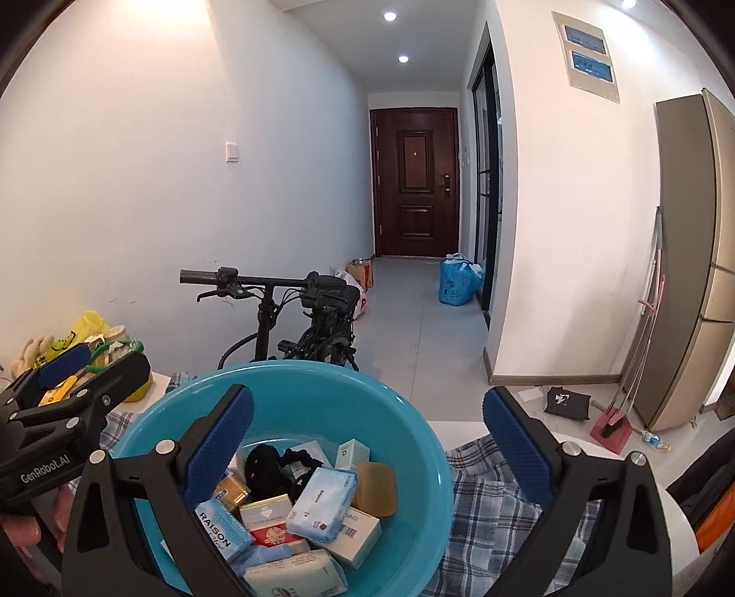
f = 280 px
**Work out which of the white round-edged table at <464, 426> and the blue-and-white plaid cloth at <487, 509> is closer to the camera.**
the blue-and-white plaid cloth

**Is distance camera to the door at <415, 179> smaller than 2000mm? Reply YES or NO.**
NO

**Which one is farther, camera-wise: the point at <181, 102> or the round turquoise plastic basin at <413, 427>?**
the point at <181, 102>

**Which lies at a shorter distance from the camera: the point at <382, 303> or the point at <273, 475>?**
the point at <273, 475>

